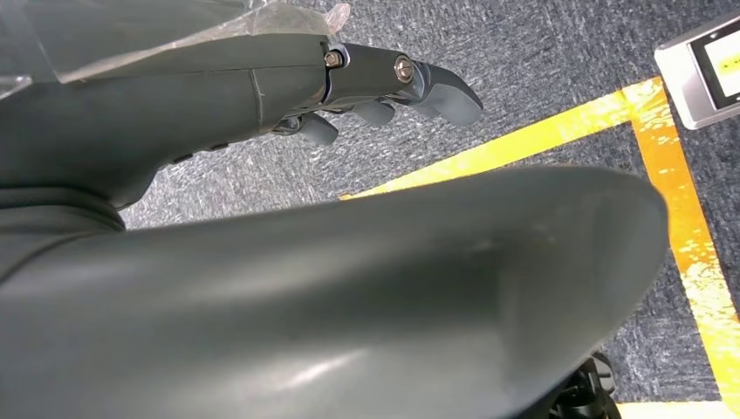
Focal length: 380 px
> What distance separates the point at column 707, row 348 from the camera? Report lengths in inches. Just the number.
20.2
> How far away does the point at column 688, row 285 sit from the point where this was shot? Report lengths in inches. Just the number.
20.2
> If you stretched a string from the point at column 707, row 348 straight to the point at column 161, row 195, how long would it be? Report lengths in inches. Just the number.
46.3
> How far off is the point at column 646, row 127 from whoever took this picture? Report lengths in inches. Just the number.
20.1
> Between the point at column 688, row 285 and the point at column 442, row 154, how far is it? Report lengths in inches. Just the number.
15.6
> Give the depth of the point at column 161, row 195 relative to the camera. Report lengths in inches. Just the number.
40.0
